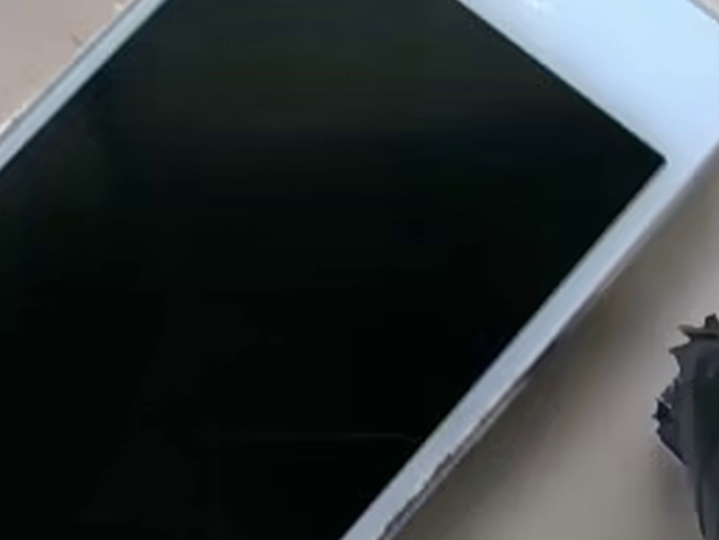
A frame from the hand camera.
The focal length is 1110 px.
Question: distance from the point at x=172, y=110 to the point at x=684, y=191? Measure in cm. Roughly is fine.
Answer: 5

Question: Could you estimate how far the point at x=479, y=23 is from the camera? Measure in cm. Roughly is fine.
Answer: 12

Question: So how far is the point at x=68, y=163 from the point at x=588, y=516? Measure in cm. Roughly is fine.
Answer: 6

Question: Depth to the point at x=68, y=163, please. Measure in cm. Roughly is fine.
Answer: 12

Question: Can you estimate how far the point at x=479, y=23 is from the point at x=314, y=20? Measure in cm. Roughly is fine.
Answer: 2

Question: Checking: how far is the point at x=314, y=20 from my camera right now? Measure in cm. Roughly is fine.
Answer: 12

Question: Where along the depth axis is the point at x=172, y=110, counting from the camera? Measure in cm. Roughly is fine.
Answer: 12

